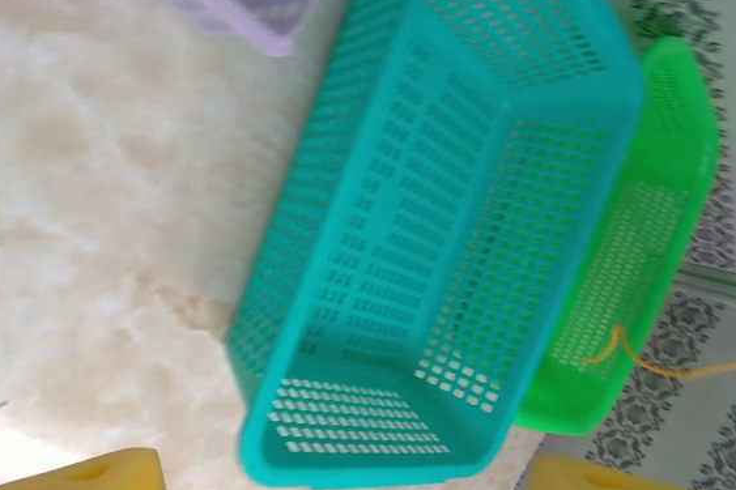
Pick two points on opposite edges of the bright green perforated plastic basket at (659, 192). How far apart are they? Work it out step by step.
Physical span ≈ 38.1 cm
Opposite edges: (567, 433), (697, 66)
Apparent span = sqrt((697 - 567)^2 + (433 - 66)^2) = 389 px
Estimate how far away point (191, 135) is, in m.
0.304
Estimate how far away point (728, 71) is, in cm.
49.9
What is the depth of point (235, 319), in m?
0.353
